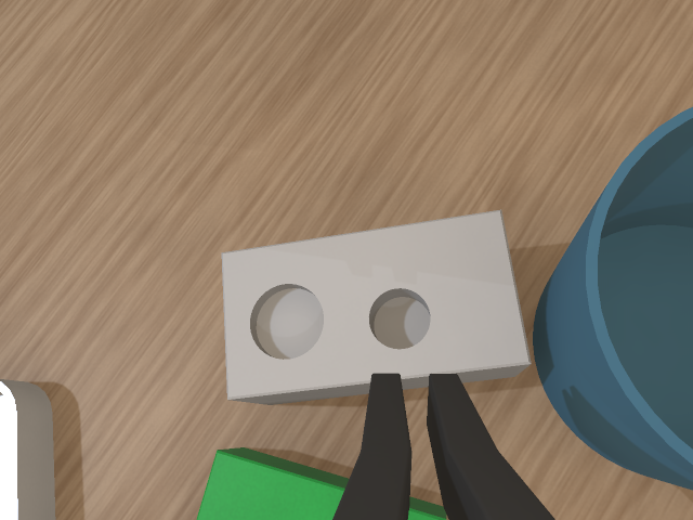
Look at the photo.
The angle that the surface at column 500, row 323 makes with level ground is 0°.
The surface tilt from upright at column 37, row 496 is 0°.
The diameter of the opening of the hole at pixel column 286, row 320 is 0.7 inches.
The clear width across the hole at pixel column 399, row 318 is 0.5 inches.
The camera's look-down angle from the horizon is 71°.
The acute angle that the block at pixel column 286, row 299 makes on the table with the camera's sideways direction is 6°.
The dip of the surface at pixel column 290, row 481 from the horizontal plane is 1°.
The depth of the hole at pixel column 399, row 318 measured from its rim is 0.3 inches.
